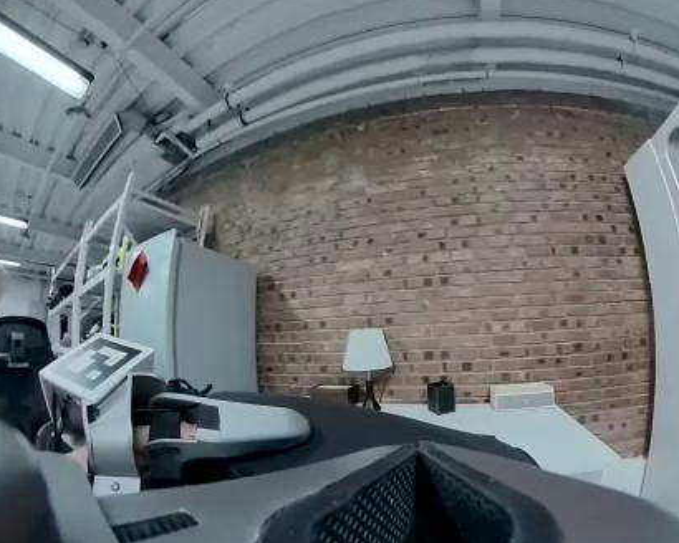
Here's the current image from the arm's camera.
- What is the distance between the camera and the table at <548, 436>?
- The camera is 445 millimetres from the table at <548, 436>.
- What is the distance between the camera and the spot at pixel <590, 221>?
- The camera is 843 millimetres from the spot at pixel <590, 221>.
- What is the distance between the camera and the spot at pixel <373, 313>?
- The camera is 1224 millimetres from the spot at pixel <373, 313>.
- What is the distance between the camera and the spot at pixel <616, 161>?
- The camera is 822 millimetres from the spot at pixel <616, 161>.
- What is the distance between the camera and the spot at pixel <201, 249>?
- The camera is 1218 millimetres from the spot at pixel <201, 249>.
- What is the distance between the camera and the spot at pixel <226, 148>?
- The camera is 2127 millimetres from the spot at pixel <226, 148>.
